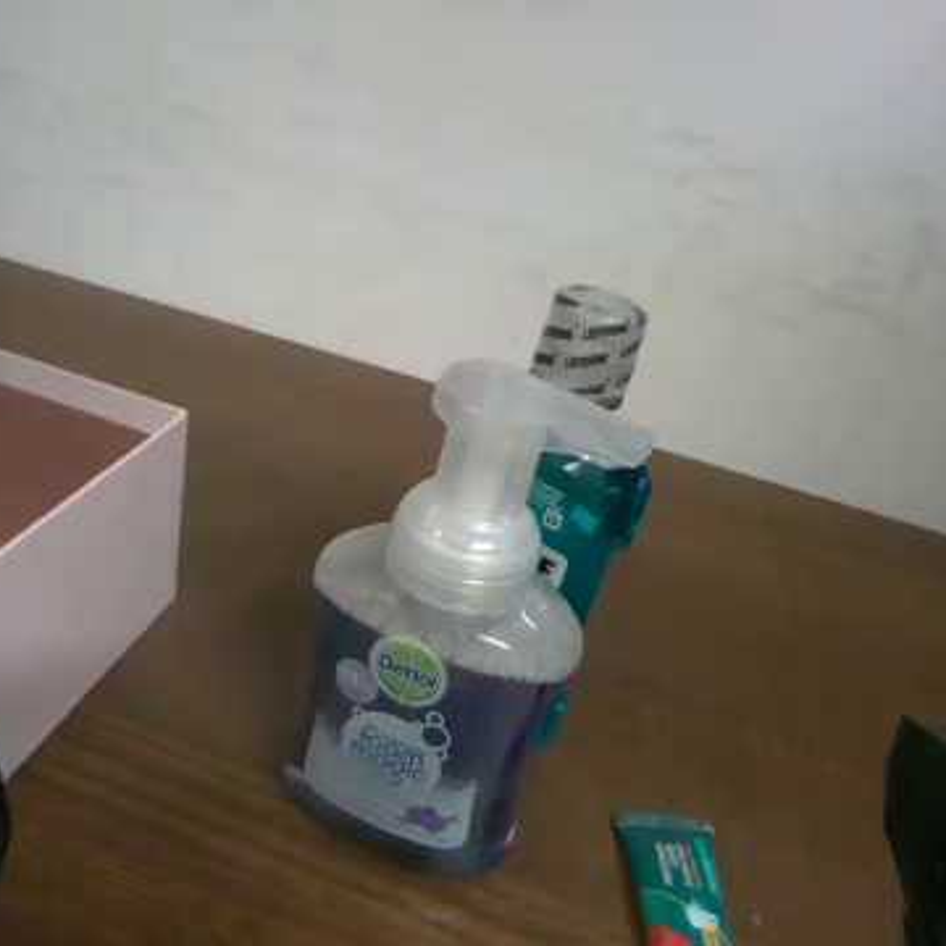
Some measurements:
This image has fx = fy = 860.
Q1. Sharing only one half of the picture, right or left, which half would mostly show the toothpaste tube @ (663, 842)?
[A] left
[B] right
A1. B

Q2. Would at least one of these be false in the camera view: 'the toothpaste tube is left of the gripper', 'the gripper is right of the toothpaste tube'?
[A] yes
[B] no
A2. A

